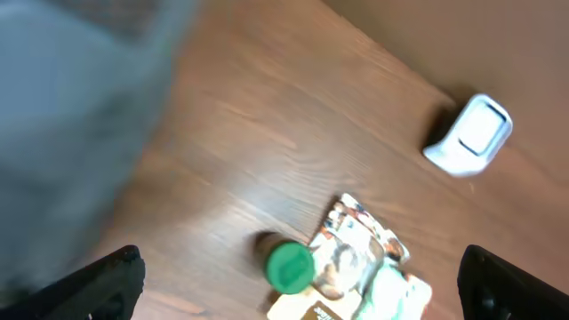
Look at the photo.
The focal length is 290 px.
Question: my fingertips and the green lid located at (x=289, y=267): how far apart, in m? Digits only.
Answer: 0.293

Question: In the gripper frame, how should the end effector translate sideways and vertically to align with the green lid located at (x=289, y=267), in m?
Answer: right: 0.005; down: 0.213

